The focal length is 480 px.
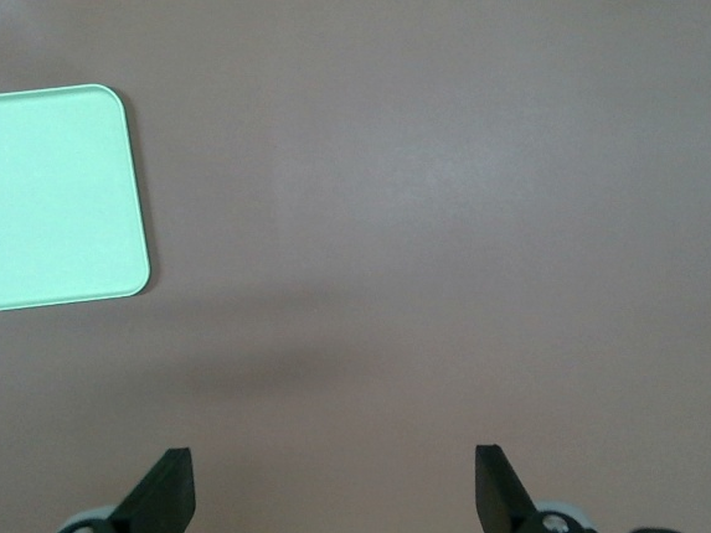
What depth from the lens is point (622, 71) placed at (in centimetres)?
59.9

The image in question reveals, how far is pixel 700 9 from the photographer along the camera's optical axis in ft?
1.940

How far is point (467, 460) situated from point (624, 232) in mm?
370

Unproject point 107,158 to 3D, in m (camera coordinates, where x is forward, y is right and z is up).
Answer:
(0.613, -0.313, 0.137)

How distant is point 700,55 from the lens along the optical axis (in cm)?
59.6

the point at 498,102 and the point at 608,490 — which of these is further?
the point at 608,490

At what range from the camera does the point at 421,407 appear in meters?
0.641

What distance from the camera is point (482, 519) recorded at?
0.143 metres

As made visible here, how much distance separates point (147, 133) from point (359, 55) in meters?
0.284

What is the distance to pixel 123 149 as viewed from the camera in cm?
61.1

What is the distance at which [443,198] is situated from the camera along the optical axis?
0.616 m

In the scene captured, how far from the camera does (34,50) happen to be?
0.606 meters

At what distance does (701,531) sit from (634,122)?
0.577 m

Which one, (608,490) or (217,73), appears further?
(608,490)

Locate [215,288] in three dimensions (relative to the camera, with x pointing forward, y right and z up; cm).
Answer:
(63.0, -18.3, -2.9)

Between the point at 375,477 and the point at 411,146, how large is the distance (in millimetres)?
446

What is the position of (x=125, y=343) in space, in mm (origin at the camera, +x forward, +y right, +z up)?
(638, -304, -103)

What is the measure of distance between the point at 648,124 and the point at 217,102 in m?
0.548

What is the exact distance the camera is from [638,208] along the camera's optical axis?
0.614 m

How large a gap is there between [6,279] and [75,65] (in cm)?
28.7
